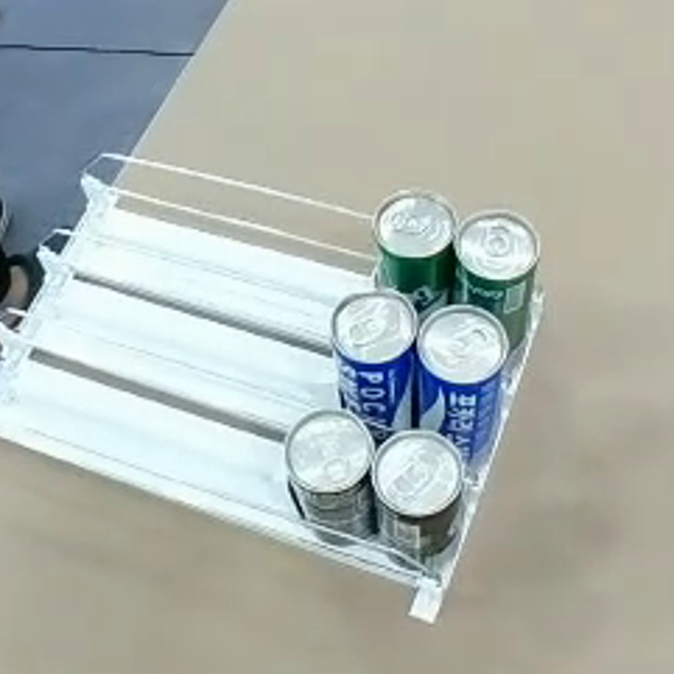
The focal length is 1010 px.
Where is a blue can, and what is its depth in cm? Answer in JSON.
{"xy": [373, 323], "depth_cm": 57.8}
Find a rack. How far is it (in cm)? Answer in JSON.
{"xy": [160, 364], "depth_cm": 74.7}
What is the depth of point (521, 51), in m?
0.828
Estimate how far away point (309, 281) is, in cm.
75.5
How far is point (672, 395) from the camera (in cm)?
67.0
